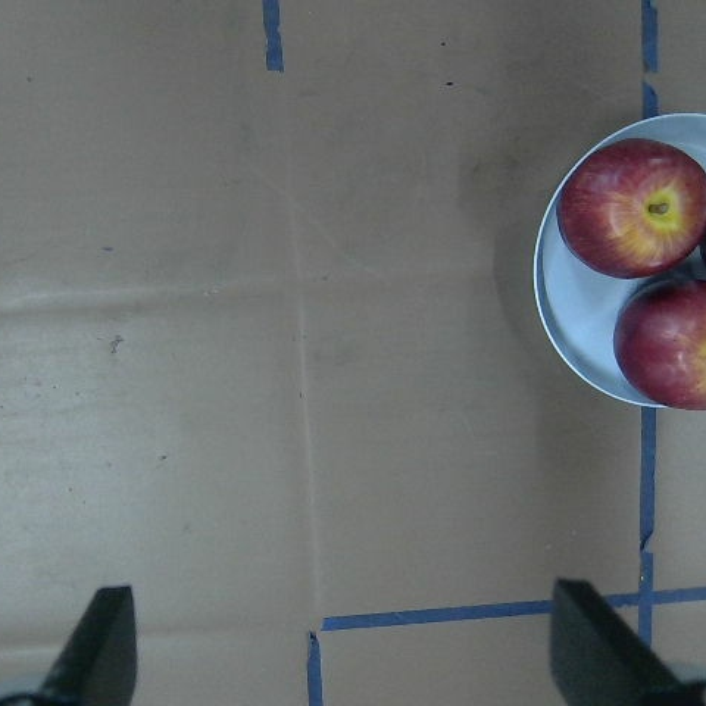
Could you tell me the width of the apple at (633, 209) (cm)? Roughly is fine. Digits only. Answer: 8
The apple at (633, 209) vs the plate at (581, 300), which is nearer the lens? Answer: apple
